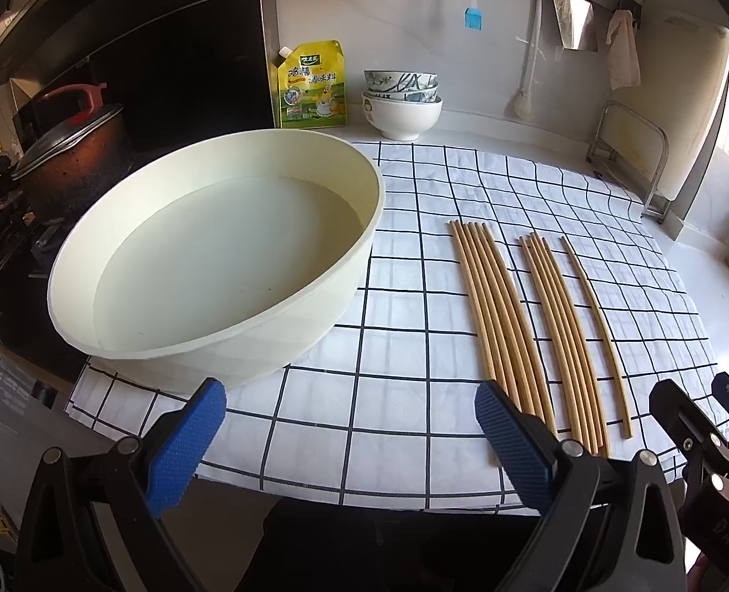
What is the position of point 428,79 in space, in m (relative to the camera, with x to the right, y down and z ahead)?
(0.100, -0.327, 0.382)

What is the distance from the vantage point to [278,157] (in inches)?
12.46

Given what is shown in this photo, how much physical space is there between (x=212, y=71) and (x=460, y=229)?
1.639ft

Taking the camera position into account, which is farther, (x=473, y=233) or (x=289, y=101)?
(x=289, y=101)

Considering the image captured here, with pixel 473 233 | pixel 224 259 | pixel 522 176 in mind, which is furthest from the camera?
pixel 522 176

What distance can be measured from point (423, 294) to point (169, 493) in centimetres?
22.3

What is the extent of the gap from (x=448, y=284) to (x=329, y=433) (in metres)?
0.155

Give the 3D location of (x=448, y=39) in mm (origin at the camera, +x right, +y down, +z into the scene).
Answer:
(159, -464, 408)

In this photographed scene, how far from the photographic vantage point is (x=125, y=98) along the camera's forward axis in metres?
0.404

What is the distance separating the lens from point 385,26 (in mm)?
402

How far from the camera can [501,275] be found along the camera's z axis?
0.873 ft

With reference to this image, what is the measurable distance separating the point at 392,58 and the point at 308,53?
0.155 m

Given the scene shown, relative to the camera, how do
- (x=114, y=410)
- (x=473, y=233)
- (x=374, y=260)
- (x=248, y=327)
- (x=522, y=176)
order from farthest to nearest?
1. (x=522, y=176)
2. (x=473, y=233)
3. (x=374, y=260)
4. (x=114, y=410)
5. (x=248, y=327)

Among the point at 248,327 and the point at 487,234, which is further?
the point at 487,234

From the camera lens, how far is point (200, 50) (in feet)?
1.184

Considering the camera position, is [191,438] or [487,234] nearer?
[191,438]

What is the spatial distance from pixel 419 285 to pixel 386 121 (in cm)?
32.3

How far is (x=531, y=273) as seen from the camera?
0.889 ft

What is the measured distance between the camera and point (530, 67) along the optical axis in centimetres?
41.6

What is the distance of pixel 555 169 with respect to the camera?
0.385 metres

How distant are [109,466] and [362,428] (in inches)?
5.81

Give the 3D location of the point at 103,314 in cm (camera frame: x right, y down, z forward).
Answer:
(-22.5, 1.6, 19.9)

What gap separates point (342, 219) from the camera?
27.7 centimetres
